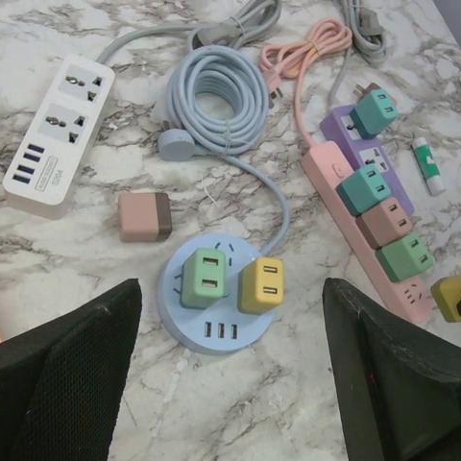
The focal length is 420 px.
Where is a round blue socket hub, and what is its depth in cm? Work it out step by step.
Pixel: (216, 330)
Endpoints: (197, 236), (226, 352)
Apparent size = √((226 − 197)² + (352 − 236)²) = 120 px
True size ≈ 10.6 cm
Distance from the camera = focal length × true size ÷ apparent size = 420 × 10.6 ÷ 120 = 37.1 cm
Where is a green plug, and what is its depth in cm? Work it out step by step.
Pixel: (205, 264)
Endpoints: (203, 248), (203, 308)
Apparent size = 308 − 248 = 60 px
True size ≈ 5.0 cm
Distance from the camera = focal length × true size ÷ apparent size = 420 × 5.0 ÷ 60 = 35.0 cm
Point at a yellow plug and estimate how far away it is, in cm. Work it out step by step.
Pixel: (261, 274)
Endpoints: (262, 256), (262, 313)
Apparent size = 313 − 256 = 57 px
True size ≈ 4.8 cm
Distance from the camera = focal length × true size ÷ apparent size = 420 × 4.8 ÷ 57 = 35.4 cm
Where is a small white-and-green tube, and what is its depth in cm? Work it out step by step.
Pixel: (430, 173)
Endpoints: (416, 137), (439, 194)
Apparent size = √((439 − 416)² + (194 − 137)²) = 61 px
True size ≈ 8.5 cm
Distance from the camera = focal length × true size ÷ apparent size = 420 × 8.5 ÷ 61 = 58.5 cm
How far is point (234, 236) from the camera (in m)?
0.40
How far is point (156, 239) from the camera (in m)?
0.39
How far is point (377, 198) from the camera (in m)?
0.42
